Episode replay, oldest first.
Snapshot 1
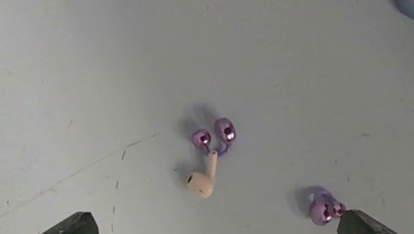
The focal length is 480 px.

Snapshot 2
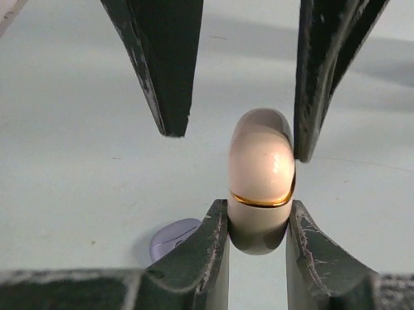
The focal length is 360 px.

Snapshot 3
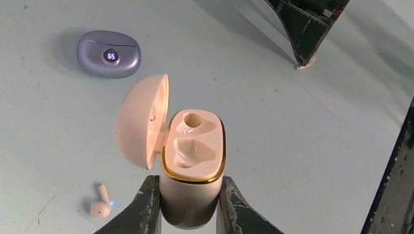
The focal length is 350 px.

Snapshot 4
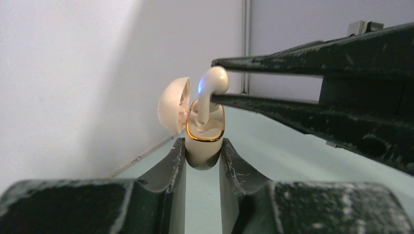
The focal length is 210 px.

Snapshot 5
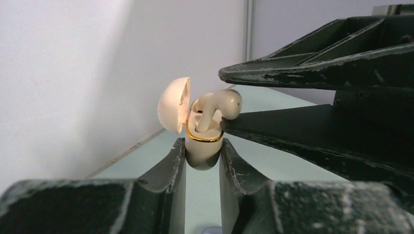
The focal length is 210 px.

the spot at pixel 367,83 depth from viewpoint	75 mm.
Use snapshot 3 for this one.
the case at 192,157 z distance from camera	119 mm.
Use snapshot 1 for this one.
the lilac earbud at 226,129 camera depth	324 mm.
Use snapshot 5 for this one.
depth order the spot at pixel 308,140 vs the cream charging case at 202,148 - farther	The cream charging case at 202,148.
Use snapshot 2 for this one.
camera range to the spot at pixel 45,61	557 mm.
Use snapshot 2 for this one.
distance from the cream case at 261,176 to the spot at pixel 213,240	27 mm.
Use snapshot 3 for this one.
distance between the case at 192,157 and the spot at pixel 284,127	321 mm.
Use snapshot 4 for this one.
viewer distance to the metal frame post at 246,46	843 mm.
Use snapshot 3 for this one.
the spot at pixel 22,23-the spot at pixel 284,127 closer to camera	The spot at pixel 22,23.
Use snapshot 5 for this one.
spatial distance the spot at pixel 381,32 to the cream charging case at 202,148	108 mm.
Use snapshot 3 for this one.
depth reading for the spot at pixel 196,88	397 mm.
